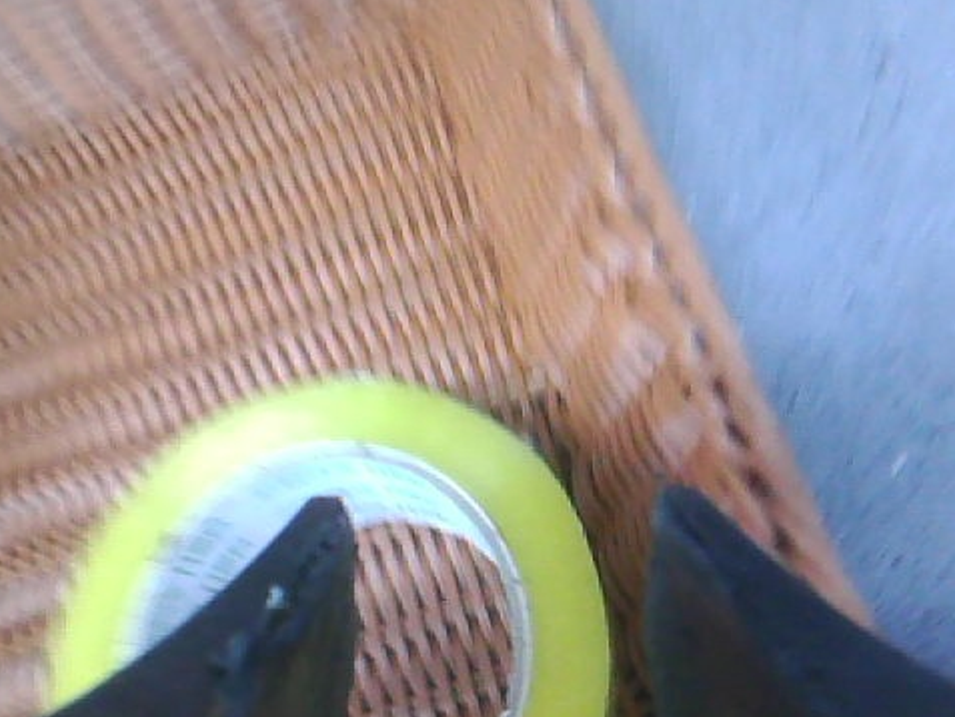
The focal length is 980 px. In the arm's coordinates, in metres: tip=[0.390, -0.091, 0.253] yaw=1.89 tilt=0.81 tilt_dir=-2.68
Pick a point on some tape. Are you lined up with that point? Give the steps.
Tape: pixel (399, 449)
Where the gripper would land if lowered straight down: (533, 677)
Gap right in the image ≈ -0.029 m
Gap up in the image ≈ 0.044 m
Image right, in the arm's axes = (cos(yaw), sin(yaw)) = (cos(1.89), sin(1.89)) = (-0.314, 0.949)
Image up, in the arm's axes = (-sin(yaw), cos(yaw)) = (-0.949, -0.314)
Move = gap right × image right + gap up × image up = -0.029 × (-0.314, 0.949) + 0.044 × (-0.949, -0.314) = (-0.033, -0.041) m
New position = tip + move = (0.390, -0.091) + (-0.033, -0.041) = (0.357, -0.132) m
Length of the move = √((-0.033)² + (-0.041)²) = 0.053 m
Lined up (within 0.02 m)? 0.053 ≥ 0.02, so no
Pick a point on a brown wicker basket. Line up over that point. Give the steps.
Brown wicker basket: pixel (203, 147)
Where the gripper would land if lowered straight down: (533, 677)
Gap right in the image ≈ -0.109 m
Gap up in the image ≈ 0.162 m
Image right, in the arm's axes = (cos(yaw), sin(yaw)) = (cos(1.89), sin(1.89)) = (-0.314, 0.949)
Image up, in the arm's axes = (-sin(yaw), cos(yaw)) = (-0.949, -0.314)
Move = gap right × image right + gap up × image up = -0.109 × (-0.314, 0.949) + 0.162 × (-0.949, -0.314) = (-0.120, -0.154) m
New position = tip + move = (0.390, -0.091) + (-0.120, -0.154) = (0.270, -0.245) m
Length of the move = √((-0.120)² + (-0.154)²) = 0.195 m
Lined up already (within 0.02 m)? 0.195 ≥ 0.02, so no
